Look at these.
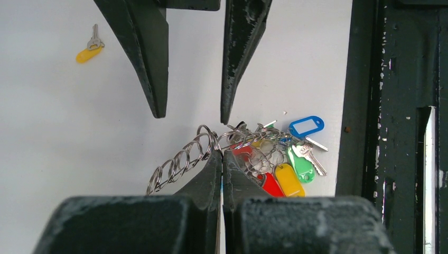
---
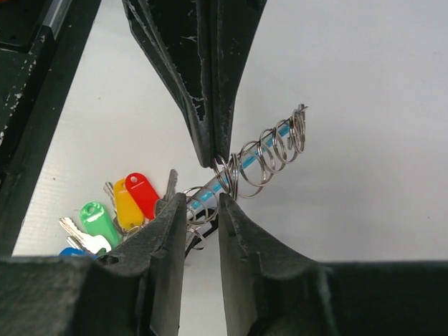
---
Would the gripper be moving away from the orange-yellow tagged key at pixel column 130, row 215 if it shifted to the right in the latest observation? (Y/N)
Y
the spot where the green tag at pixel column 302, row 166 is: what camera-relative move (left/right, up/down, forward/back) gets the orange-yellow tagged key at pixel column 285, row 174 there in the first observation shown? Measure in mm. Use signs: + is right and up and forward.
[21, 9, 2]
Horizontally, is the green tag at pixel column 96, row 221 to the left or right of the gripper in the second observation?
left
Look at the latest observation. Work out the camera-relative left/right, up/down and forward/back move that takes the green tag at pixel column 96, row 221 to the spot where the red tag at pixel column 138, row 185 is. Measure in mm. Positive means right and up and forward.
[33, 29, 16]
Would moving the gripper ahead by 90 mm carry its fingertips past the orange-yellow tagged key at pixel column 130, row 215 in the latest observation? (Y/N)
Y
